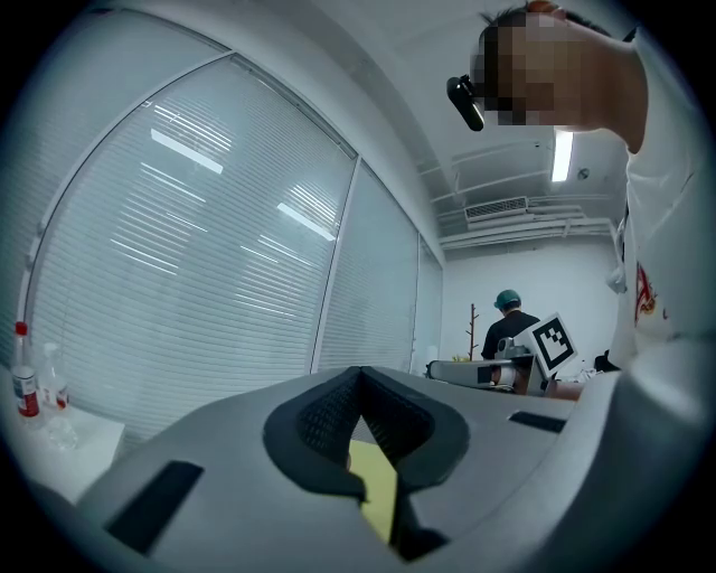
camera depth of the surface at (374, 240) (cm): 112.3
camera depth of the surface at (365, 135) (cm): 112.8
camera depth of the surface at (226, 209) (cm): 47.3
camera depth of the surface at (237, 213) (cm): 50.5
camera depth of the surface at (270, 393) (cm): 7.1
camera depth of the surface at (360, 133) (cm): 108.2
measured depth of the surface at (459, 346) (cm): 216.0
distance the surface at (360, 133) to the surface at (226, 209) (cm): 123.0
